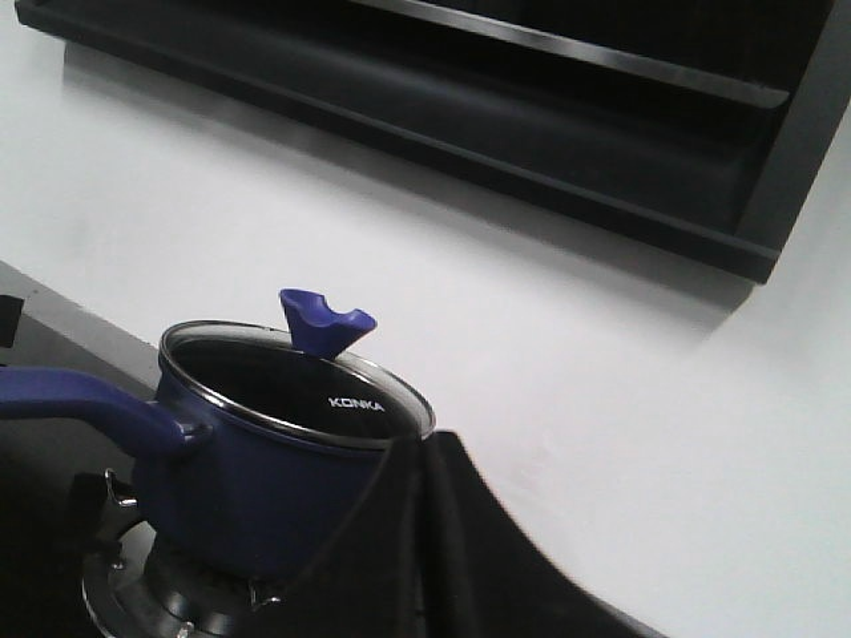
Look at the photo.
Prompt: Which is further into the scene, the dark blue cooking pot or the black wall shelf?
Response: the black wall shelf

